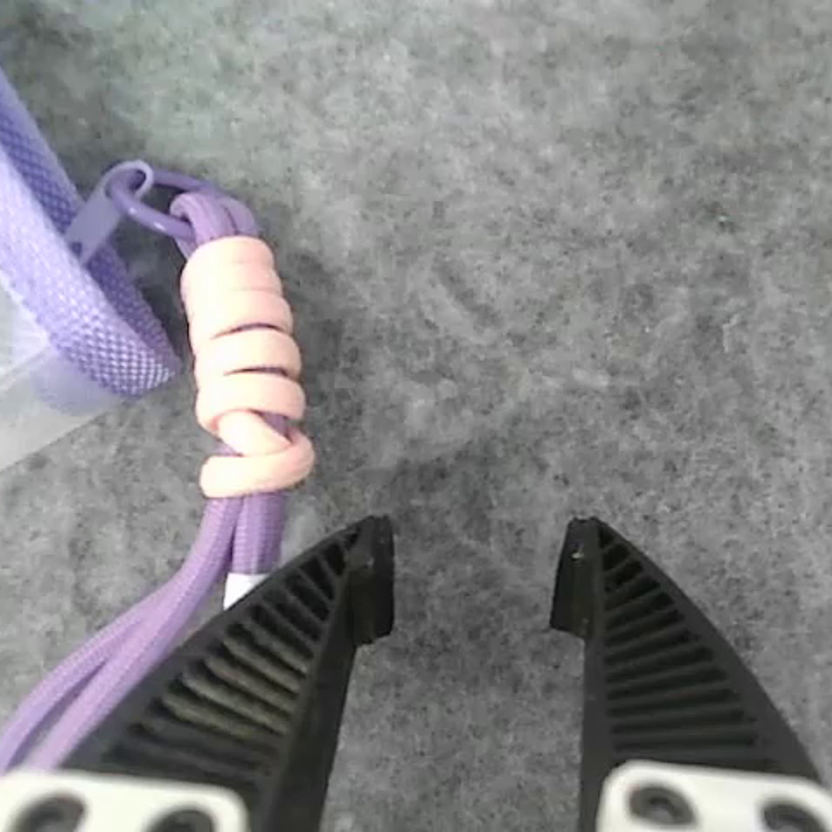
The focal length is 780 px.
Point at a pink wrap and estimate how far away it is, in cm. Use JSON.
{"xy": [250, 375], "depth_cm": 11.5}
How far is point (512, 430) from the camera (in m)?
0.138
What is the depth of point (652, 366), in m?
0.141
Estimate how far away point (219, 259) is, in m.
0.120
